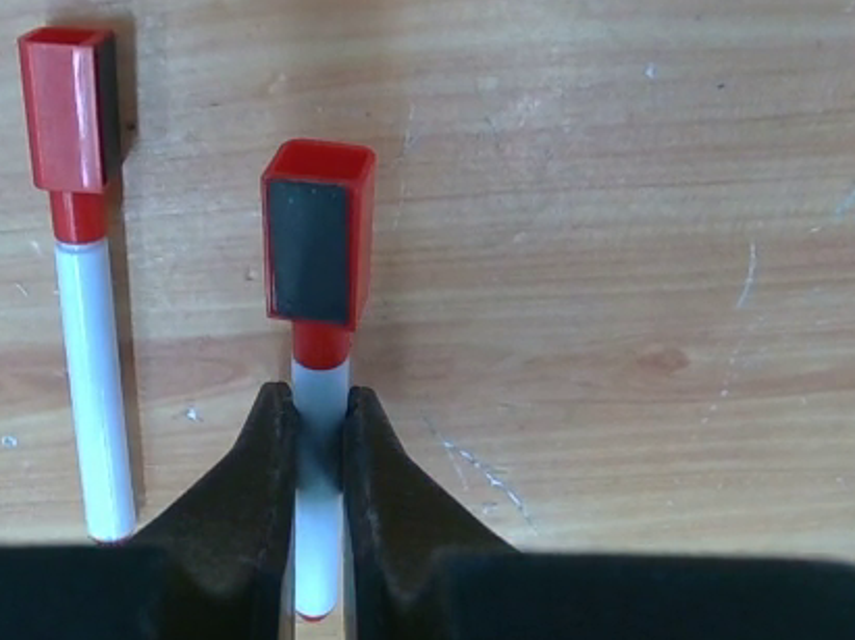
1. distance from camera to the red pen cap near (x=317, y=179)?
1. 10 centimeters
2. 6 centimeters
1. 10 centimeters
2. Planning a pinch grasp: is the red pen cap near (x=317, y=179) narrower than the 3 centimeters finger gap?
1. No
2. Yes
2. Yes
